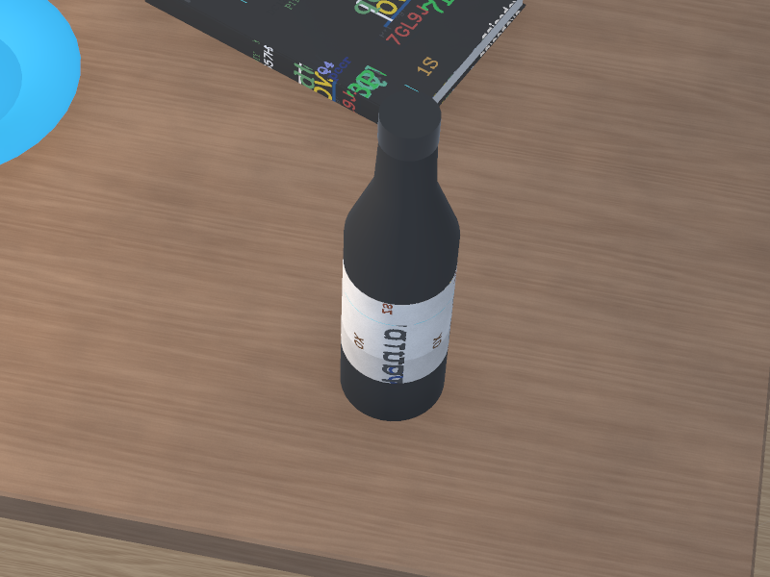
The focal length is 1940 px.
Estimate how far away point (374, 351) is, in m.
1.04
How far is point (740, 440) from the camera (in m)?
1.09
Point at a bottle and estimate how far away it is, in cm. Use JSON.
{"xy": [399, 269], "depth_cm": 97.6}
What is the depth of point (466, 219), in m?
1.18
